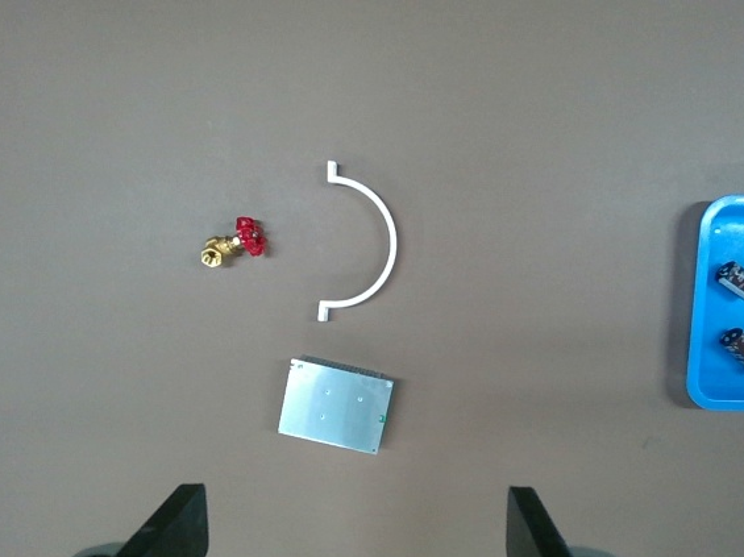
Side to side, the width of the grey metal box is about 129mm.
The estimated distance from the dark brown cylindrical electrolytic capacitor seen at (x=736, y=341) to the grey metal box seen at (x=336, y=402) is 503mm.
